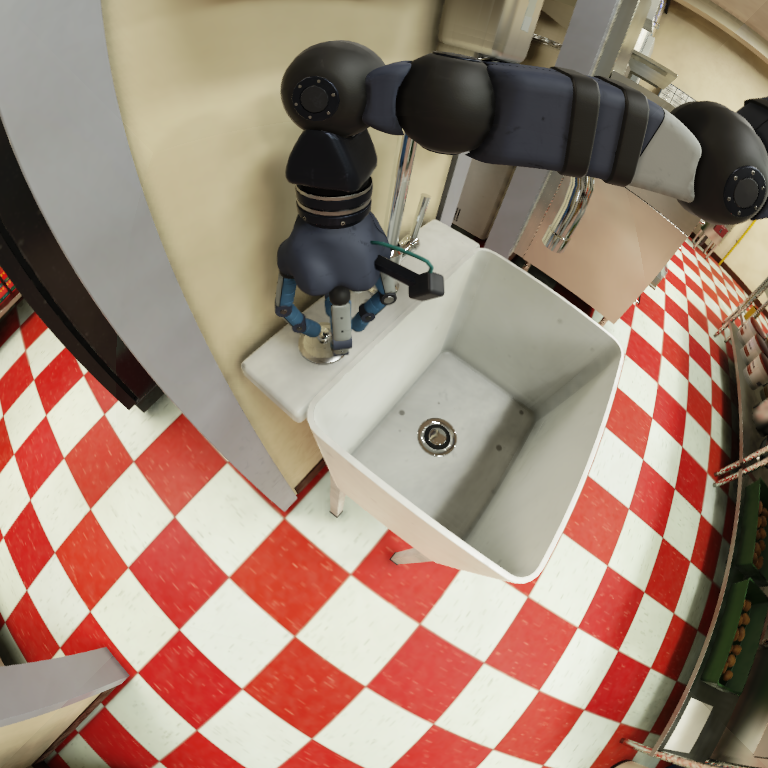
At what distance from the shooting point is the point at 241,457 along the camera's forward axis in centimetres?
58.2

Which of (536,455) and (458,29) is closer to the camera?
(458,29)

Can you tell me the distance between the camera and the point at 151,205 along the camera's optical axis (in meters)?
0.196

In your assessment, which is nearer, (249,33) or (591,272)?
(249,33)

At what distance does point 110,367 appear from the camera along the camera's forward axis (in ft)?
2.988

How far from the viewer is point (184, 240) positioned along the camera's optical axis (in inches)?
9.70

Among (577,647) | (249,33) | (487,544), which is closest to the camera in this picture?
(249,33)

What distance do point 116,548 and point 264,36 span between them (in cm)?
151.2

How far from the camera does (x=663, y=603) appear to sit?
101.6 centimetres

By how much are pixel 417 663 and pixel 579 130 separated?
1.345 m

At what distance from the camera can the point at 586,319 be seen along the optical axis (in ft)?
1.820

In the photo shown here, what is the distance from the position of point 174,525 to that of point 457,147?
1356 millimetres

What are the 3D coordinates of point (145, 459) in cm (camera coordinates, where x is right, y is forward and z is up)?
(-95.8, 111.8, -30.3)

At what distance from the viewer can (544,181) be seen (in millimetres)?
1312

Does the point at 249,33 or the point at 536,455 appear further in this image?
the point at 536,455

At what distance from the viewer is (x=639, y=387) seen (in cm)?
162.1

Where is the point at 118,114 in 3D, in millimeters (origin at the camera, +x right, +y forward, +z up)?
(-165, 117, 167)

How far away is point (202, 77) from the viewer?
0.492ft

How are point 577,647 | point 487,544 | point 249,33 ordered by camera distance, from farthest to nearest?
point 577,647 > point 487,544 > point 249,33

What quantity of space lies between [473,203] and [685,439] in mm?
1954

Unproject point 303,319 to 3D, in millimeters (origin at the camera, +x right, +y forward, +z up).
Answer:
(-87, 360, 70)

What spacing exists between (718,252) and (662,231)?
429.4 cm

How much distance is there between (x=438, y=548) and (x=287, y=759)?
3.874 ft
